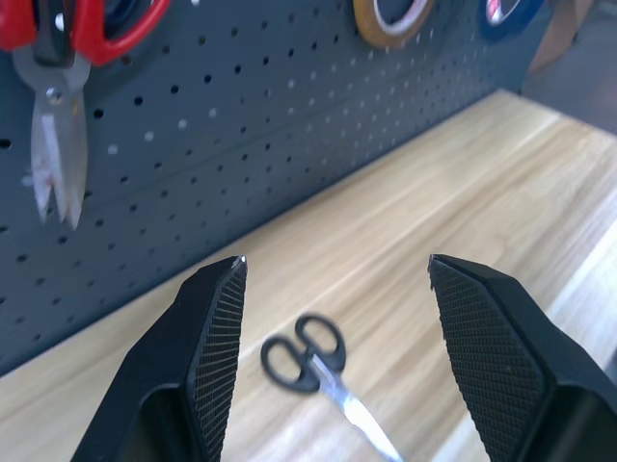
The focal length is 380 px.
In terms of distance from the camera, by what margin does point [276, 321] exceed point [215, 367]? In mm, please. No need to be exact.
It's 233 mm deeper.
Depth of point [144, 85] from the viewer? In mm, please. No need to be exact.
Maybe 214 mm.
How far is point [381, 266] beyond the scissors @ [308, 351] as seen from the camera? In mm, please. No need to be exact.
About 59 mm further away.
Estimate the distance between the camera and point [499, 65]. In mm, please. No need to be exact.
Estimated at 542 mm.
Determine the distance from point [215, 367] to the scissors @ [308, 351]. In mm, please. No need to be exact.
~226 mm
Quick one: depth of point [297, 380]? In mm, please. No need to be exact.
Estimated at 275 mm.
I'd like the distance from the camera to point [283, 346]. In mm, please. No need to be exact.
Close to 292 mm.
